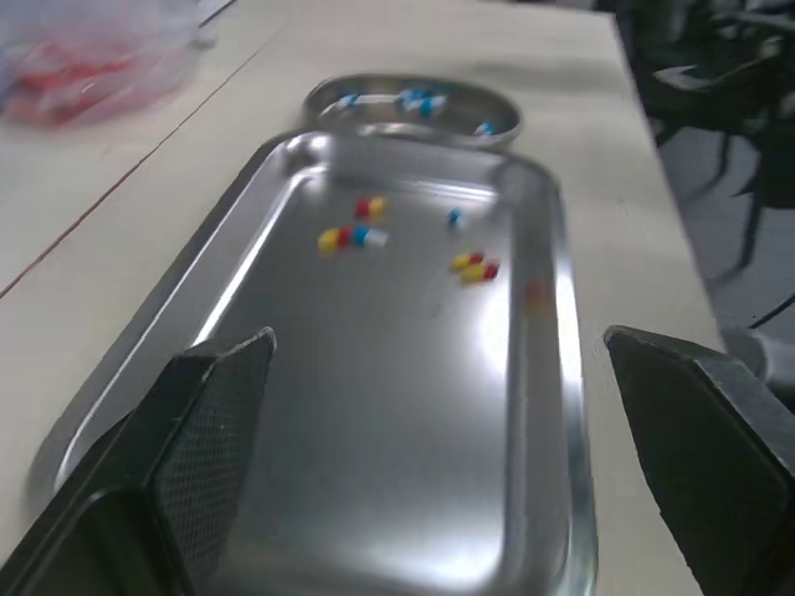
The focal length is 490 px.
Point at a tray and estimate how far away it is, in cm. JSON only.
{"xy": [410, 106], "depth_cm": 43.4}
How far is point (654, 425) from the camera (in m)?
0.08
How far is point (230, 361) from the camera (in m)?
0.08
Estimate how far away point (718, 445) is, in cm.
6.6
